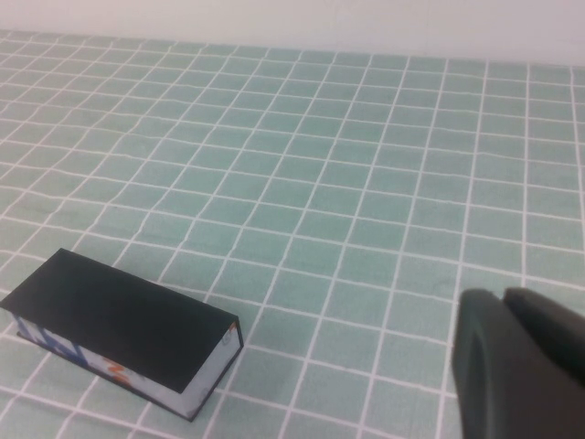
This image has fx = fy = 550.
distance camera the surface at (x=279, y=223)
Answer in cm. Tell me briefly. From the viewpoint of this photo, the surface at (x=279, y=223) is 53.9 centimetres away.
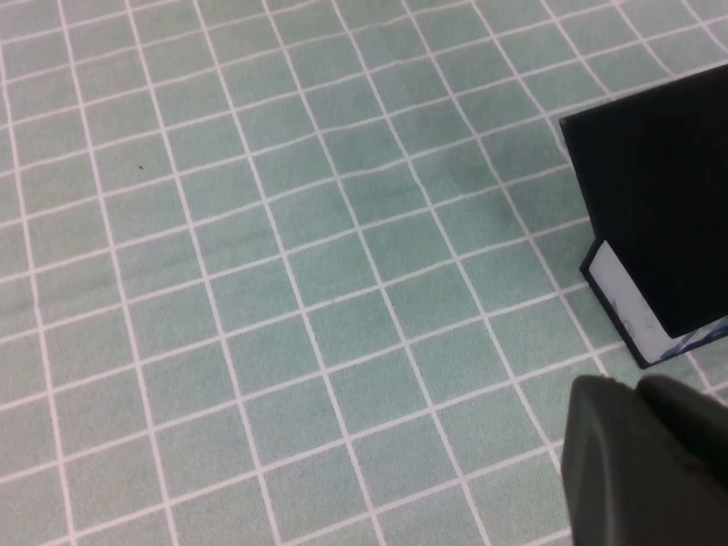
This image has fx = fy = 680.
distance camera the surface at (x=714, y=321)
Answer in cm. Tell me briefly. From the viewpoint of this photo, the surface at (x=714, y=321) is 33.4 centimetres away.
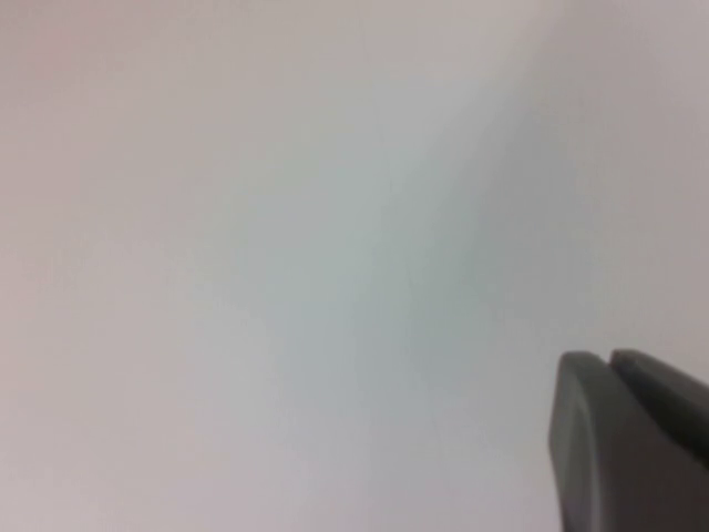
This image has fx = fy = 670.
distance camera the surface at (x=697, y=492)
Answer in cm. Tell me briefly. From the viewpoint of this photo, the surface at (x=697, y=492) is 7.3 centimetres away.
